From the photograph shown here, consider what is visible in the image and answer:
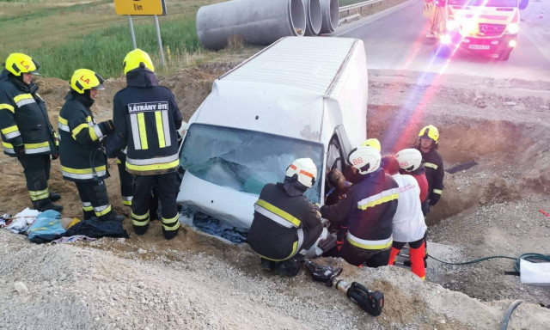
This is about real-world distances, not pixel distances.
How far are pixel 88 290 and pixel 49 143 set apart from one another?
293 centimetres

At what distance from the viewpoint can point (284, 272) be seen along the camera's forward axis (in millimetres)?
3662

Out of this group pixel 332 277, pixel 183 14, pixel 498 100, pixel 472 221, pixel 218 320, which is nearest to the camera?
pixel 218 320

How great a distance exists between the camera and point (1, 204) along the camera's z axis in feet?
17.6

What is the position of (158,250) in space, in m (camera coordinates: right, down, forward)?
(-1.17, 0.86, 3.94)

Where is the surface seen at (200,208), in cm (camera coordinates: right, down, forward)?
(-79, 46, 420)

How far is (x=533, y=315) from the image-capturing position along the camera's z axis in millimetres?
3193

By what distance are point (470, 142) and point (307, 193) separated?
4.70m

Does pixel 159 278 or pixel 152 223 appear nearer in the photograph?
pixel 159 278

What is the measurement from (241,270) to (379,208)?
4.80 ft

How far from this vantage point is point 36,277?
3.18 m

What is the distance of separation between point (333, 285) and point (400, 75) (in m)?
8.34

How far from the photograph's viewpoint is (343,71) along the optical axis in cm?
552

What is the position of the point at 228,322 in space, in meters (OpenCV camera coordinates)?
(-0.34, 1.14, 2.84)

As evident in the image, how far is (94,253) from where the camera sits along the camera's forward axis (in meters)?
3.45

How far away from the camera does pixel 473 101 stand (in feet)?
27.8

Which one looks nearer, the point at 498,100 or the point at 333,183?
the point at 333,183

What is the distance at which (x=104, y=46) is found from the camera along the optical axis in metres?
14.7

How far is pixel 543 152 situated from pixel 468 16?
22.6 ft

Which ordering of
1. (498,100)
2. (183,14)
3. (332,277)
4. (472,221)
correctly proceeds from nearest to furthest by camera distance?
1. (332,277)
2. (472,221)
3. (498,100)
4. (183,14)

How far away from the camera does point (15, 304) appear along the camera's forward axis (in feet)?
9.26

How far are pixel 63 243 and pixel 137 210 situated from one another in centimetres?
75

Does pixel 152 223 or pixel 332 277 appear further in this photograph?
pixel 152 223
